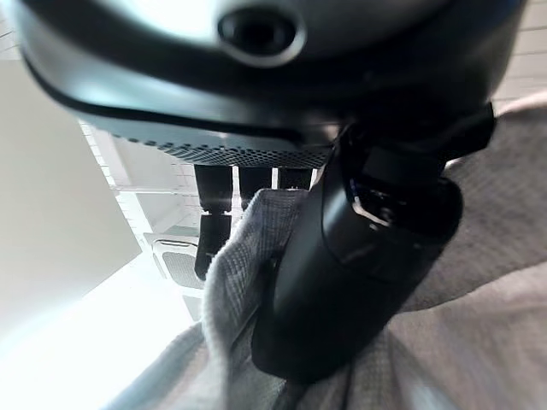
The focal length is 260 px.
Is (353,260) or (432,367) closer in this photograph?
(353,260)

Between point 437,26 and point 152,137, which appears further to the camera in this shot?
point 152,137

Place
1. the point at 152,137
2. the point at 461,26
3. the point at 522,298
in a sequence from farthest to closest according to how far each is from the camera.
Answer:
the point at 522,298
the point at 152,137
the point at 461,26

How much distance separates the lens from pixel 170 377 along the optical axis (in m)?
0.074

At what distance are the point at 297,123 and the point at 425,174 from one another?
0.030 metres

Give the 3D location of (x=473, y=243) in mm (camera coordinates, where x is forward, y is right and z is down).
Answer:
(98, 71, 10)

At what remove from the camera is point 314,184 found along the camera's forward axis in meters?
0.064

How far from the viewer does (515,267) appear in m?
0.096

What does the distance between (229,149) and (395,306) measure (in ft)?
0.194

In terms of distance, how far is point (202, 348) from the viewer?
3.05 inches

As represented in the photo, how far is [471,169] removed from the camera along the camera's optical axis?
0.095 metres

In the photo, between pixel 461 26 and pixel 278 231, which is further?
pixel 278 231

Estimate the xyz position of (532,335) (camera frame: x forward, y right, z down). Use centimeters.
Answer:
(9.0, 8.7, 4.2)

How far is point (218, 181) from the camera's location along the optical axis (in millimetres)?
126

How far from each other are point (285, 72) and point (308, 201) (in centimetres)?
2.9

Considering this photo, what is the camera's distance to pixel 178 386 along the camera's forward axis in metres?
0.072

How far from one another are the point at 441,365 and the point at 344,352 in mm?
33

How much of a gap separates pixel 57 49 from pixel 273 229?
62 mm

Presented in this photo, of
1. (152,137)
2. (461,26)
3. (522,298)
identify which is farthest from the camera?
(522,298)

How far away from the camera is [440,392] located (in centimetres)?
6.6

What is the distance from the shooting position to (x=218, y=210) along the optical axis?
0.138 m

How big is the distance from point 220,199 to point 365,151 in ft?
0.300

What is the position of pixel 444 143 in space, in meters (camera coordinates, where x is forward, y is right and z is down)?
(0.057, 0.035, -0.016)
